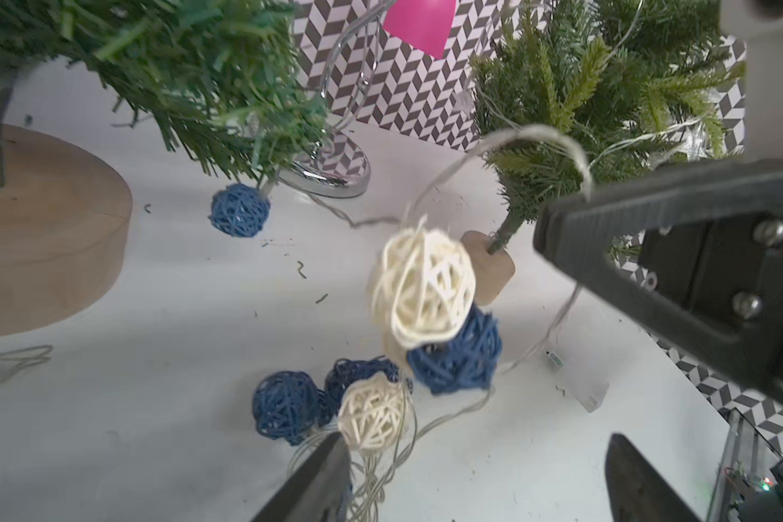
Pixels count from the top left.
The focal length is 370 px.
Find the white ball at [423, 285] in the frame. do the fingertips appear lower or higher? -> lower
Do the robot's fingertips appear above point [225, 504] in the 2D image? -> yes
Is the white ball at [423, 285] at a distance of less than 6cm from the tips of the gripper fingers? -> yes
